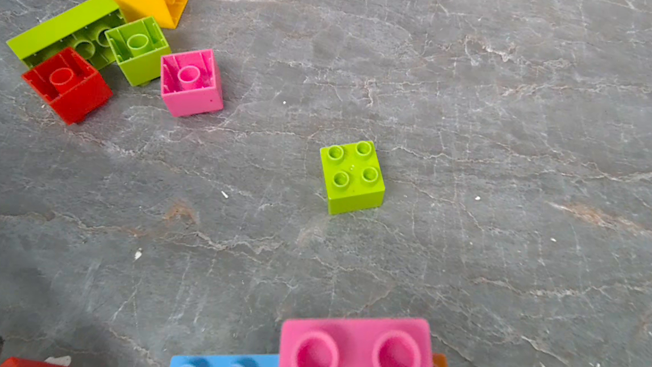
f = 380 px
Input: Sweeping your gaze from the left side of the picture, which of the lime brick at (138, 44) or the green brick at (354, 186) would you notice earlier?
Output: the lime brick
Input: If a cursor moved straight across the picture from left to right, would it pass the green brick at (354, 186) before the lime brick at (138, 44)?
Output: no
